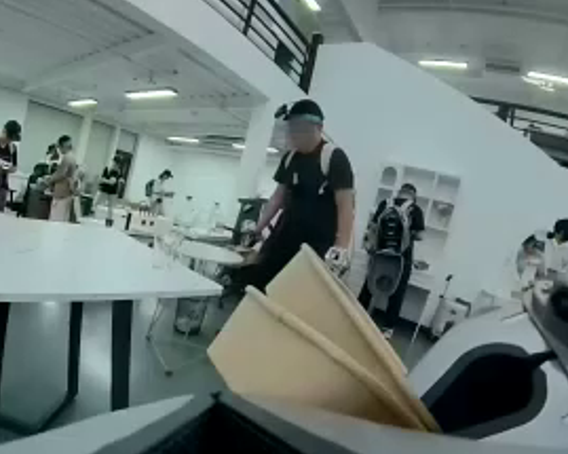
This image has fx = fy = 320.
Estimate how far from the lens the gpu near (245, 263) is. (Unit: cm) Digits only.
not in the image
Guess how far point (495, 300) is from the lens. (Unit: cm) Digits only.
328
